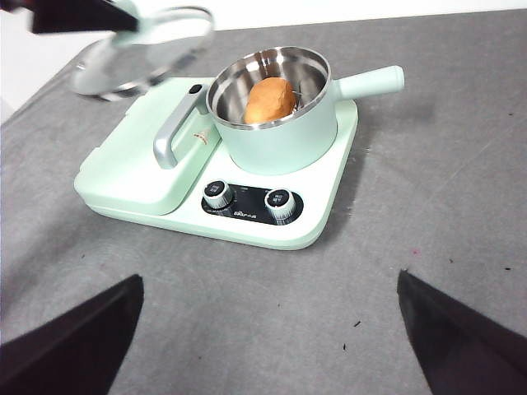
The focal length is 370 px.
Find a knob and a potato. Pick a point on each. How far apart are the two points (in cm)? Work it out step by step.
Knob: at (216, 192), depth ≈ 44.9 cm
Potato: at (272, 98), depth ≈ 44.0 cm
Gap in the image plane ≈ 13.1 cm
Depth gap = 44.9 - 44.0 = 0.9 cm
Distance = sqrt(gap in the image plane^2 + depth gap^2) = sqrt(13.1^2 + 0.9^2) = 13.1 cm
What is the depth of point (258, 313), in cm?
41.8
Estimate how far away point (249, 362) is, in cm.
38.7
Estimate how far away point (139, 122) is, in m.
0.567
